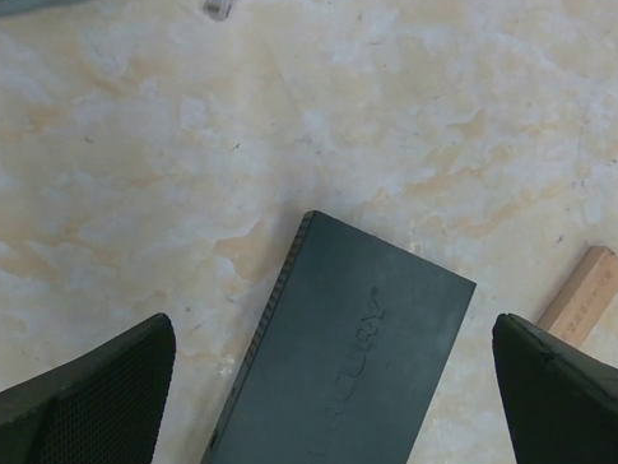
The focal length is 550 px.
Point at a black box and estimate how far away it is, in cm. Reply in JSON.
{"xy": [323, 413], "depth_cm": 28.4}
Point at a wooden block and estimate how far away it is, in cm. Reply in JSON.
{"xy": [574, 311], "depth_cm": 33.2}
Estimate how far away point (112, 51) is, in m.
0.278
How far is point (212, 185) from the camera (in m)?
0.292
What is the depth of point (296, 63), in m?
0.302
